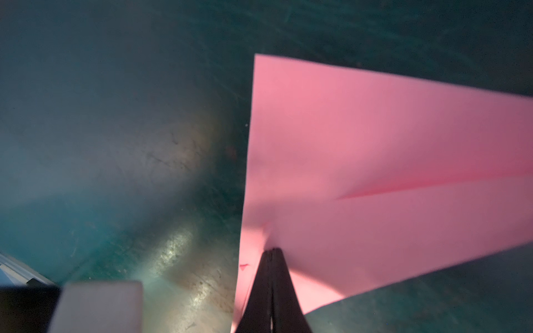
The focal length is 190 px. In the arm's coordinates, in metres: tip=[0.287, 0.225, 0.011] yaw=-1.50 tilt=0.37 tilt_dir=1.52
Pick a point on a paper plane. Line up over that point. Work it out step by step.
Paper plane: at (375, 150)
Going straight down, the gripper lands at: (269, 254)
Gap right in the image ≈ 0.036 m
Gap up in the image ≈ 0.062 m
Image right, in the arm's axes = (cos(yaw), sin(yaw)) = (cos(-1.50), sin(-1.50)) = (0.071, -0.997)
Image up, in the arm's axes = (-sin(yaw), cos(yaw)) = (0.997, 0.071)
Move = gap right · image right + gap up · image up = 0.036 · (0.071, -0.997) + 0.062 · (0.997, 0.071) = (0.064, -0.031) m
New position = tip + move = (0.287, 0.225) + (0.064, -0.031) = (0.351, 0.194) m
Length of the move = √(0.064² + (-0.031)²) = 0.071 m
Lined up before moving (within 0.02 m)? 0.071 ≥ 0.02, so no
